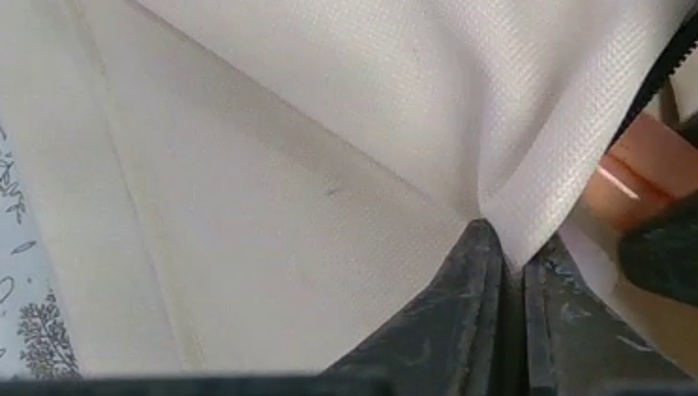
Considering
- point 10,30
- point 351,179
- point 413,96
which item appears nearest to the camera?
point 413,96

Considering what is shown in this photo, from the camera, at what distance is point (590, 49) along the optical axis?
12.9 centimetres

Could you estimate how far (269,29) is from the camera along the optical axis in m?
0.17

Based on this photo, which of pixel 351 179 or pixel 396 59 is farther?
pixel 351 179

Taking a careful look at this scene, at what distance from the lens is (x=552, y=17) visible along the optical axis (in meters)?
0.14

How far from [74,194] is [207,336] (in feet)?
0.17

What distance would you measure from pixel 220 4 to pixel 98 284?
0.303ft

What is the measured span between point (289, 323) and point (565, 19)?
0.11 m

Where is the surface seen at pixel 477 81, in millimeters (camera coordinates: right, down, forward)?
(23, -21, 142)

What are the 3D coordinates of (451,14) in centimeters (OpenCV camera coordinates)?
(1.9, -3.4, 14.6)

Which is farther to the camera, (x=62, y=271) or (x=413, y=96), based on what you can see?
(x=62, y=271)

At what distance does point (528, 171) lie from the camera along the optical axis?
0.12 metres

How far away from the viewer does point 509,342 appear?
105 millimetres

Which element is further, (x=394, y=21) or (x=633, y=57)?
(x=394, y=21)

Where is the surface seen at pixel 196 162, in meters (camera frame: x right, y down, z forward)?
(-0.037, -0.009, 0.214)

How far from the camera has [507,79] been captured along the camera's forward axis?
136 mm

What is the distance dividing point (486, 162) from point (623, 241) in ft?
0.10

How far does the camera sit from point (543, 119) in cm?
13.0

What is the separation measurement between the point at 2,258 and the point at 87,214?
0.303 feet

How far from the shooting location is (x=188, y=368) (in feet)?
0.74

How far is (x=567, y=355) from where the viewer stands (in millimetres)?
82

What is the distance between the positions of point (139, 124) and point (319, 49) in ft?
0.24

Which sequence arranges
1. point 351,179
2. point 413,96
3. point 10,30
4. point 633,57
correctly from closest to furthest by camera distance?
1. point 633,57
2. point 413,96
3. point 351,179
4. point 10,30
